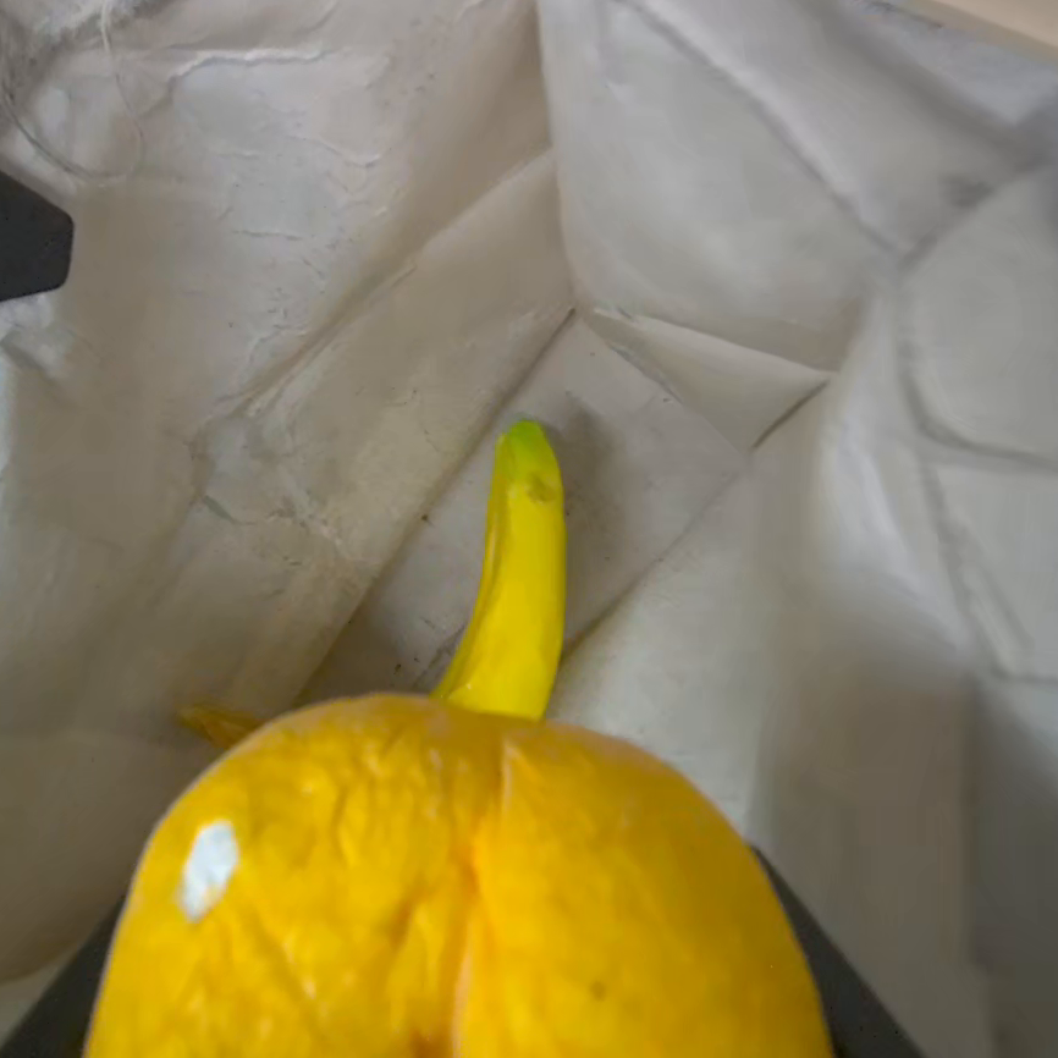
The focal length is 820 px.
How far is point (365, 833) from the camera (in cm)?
6.5
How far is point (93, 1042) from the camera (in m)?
0.062
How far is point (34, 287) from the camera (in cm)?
17.5
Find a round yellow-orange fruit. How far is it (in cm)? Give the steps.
Position in the image: (457, 955)
Opposite edges: (115, 937), (792, 937)
Size in the image = 792 - 115 = 677 px
Actual size: about 5.5 cm
Depth = focal length * actual size / size in the image = 820 * 5.5 / 677 = 6.7 cm
